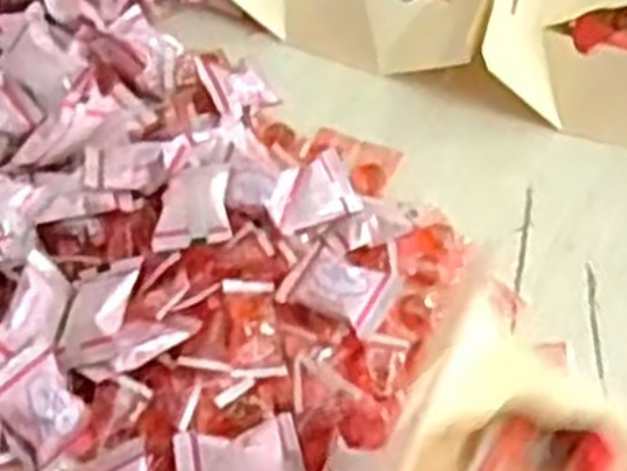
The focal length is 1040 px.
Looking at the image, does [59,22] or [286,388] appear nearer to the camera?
[286,388]

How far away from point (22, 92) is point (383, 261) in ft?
0.770

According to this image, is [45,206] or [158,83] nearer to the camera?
[45,206]

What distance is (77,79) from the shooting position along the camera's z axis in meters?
0.636

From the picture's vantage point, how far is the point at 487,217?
26.04 inches

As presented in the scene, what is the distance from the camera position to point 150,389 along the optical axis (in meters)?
0.575

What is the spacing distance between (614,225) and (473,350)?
0.214 meters

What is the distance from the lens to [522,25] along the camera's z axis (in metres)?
0.686

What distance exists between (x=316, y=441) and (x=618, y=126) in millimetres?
291

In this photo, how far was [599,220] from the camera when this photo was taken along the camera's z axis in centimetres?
66.2

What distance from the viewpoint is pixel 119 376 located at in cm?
56.2

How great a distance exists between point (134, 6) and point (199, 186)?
7.16 inches

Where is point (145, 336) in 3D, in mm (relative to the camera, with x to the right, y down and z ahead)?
(-89, 52, 572)

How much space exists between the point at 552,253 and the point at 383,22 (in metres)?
0.194

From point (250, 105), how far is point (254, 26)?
78 millimetres

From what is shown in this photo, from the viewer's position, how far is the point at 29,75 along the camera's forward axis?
644 mm

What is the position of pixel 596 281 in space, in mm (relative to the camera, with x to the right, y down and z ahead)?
(174, 28, 640)

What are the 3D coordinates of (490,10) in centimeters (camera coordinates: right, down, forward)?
(11.3, -14.4, 65.6)

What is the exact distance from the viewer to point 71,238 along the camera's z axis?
614 millimetres

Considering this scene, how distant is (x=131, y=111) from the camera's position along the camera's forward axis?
25.08 inches
